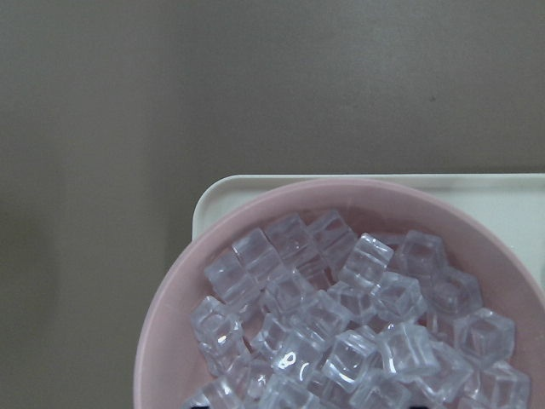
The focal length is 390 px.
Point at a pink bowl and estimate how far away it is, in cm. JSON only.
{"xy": [169, 368], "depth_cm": 21.2}
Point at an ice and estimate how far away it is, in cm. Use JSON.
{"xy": [400, 302], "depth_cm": 21.6}
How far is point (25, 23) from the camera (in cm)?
32.5
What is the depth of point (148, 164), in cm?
30.4
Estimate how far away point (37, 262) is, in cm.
30.9
